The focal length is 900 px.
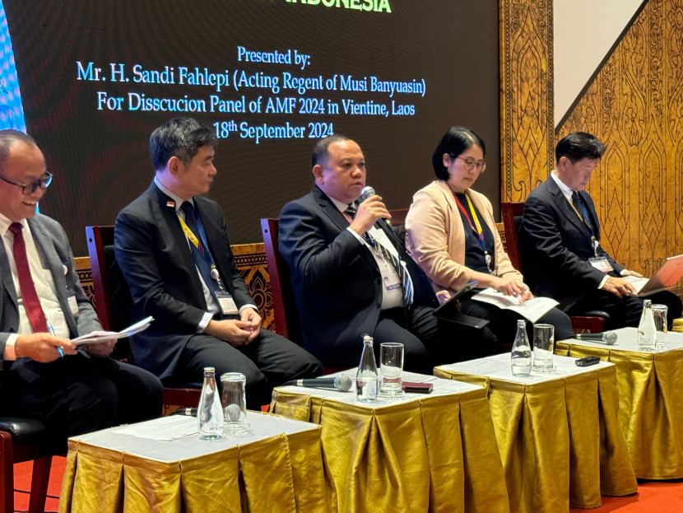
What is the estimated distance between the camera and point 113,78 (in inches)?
170

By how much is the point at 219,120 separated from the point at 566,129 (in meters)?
3.20

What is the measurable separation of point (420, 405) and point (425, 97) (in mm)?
3446

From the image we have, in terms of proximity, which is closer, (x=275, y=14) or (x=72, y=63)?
(x=72, y=63)

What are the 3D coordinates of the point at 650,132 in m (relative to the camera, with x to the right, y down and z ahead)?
(2.66, -1.07, 7.74)

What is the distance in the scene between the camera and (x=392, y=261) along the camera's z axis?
12.8 ft

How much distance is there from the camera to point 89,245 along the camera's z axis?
3.38m

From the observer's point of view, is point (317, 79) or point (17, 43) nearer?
point (17, 43)

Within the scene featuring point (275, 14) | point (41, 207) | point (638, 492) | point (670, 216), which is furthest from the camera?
point (670, 216)

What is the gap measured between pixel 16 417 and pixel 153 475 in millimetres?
755

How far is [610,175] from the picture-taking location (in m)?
7.34

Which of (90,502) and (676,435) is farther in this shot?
(676,435)

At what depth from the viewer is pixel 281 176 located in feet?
16.4

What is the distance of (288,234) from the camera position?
12.3 feet

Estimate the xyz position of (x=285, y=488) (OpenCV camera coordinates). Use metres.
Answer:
(-0.15, 0.61, 2.38)

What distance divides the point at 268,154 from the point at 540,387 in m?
2.43

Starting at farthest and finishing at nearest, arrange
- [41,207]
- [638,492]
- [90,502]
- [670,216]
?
1. [670,216]
2. [41,207]
3. [638,492]
4. [90,502]

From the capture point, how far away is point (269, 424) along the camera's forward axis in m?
2.50

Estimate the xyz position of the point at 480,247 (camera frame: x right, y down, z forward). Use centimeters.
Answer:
(68, -4, 439)

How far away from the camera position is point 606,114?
7250 mm

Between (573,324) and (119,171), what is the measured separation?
7.87ft

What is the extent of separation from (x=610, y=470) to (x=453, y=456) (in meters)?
0.86

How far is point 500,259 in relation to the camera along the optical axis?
450cm
